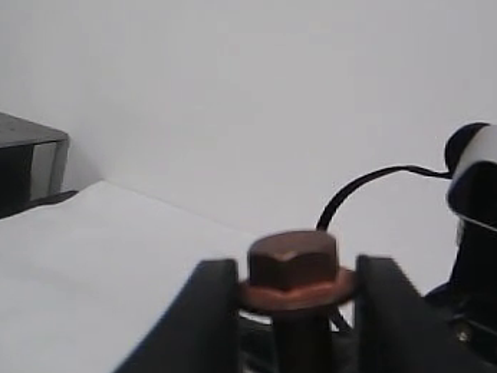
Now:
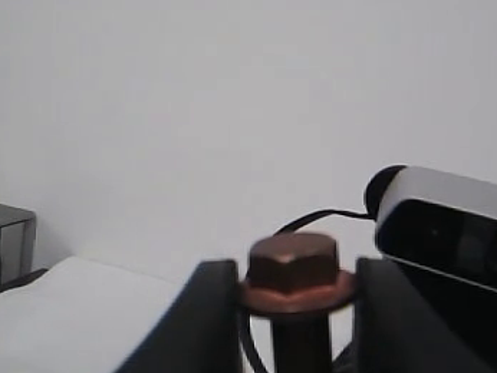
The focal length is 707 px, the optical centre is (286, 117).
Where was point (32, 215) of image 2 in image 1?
[65, 137]
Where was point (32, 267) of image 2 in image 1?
[62, 186]
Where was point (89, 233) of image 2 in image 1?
[121, 159]
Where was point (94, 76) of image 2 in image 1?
[138, 1]
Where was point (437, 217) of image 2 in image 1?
moved
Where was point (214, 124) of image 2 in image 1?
[258, 61]
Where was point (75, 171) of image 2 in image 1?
[111, 96]
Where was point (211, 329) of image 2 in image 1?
on the gripper
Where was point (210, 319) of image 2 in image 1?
on the gripper
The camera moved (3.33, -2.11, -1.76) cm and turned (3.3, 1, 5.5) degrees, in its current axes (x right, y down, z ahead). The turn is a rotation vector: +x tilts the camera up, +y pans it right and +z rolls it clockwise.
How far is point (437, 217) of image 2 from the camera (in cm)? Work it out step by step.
In image 1: it moved, so can't triangulate
Depth ≈ 20.3 cm
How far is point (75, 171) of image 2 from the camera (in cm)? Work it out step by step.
In image 1: (111, 96)
Lens distortion: small
Corrected for the turn = (111, 96) rotated by (-3.3, -1, -5.5) degrees = (98, 154)
Parallax in x = 98 - 75 = 23 px
Pixels from centre = 98 - 286 = -188 px
Depth = (focal length · move right - pixels from centre · move ahead) / parallax = (707 · 3.33 - (-188) · (-1.76)) / 23 = (2354.31 - 330.88) / 23 = 2023.43 / 23 = 88.0 cm
